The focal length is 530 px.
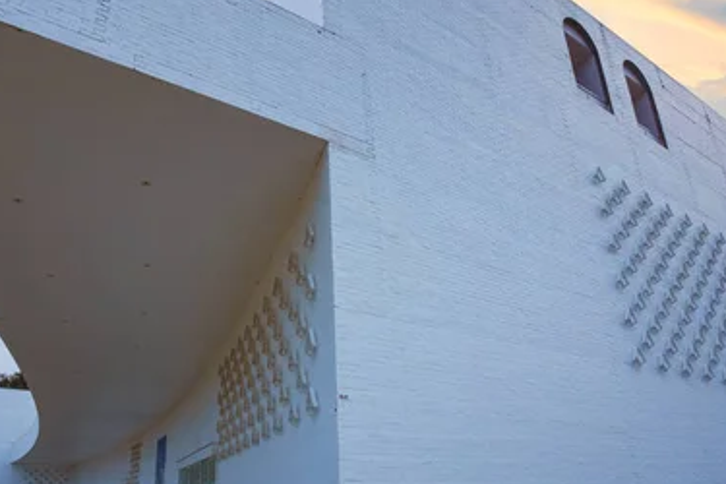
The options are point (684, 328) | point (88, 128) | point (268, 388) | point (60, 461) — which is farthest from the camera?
point (60, 461)

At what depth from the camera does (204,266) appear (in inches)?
298

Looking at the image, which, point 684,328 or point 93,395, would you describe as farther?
point 93,395

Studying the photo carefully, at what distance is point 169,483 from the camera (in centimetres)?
1435

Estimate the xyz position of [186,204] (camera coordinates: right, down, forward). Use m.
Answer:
(-2.11, -0.43, 6.12)

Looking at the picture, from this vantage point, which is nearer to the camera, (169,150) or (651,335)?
(169,150)

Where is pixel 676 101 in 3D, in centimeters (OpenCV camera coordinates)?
(715, -316, 1358)

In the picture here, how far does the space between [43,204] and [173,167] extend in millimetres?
1840

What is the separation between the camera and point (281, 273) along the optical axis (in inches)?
277

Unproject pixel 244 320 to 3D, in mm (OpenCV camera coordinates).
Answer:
(-2149, 1416, 9157)

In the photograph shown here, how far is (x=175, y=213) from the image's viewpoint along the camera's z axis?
6278 millimetres

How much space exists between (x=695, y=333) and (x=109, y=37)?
34.8ft

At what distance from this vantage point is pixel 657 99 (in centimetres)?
1284

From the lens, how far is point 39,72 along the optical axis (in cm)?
434

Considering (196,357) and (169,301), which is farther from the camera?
(196,357)

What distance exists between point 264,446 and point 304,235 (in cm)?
305

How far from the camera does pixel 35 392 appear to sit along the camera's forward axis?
45.2ft

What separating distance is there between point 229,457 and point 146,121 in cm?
630

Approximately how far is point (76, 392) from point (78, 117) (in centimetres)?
1175

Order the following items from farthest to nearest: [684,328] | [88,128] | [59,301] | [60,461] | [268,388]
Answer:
[60,461] → [684,328] → [59,301] → [268,388] → [88,128]

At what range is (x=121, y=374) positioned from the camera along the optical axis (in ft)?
40.4

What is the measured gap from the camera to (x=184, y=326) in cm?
965

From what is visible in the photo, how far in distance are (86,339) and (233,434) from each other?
156 inches
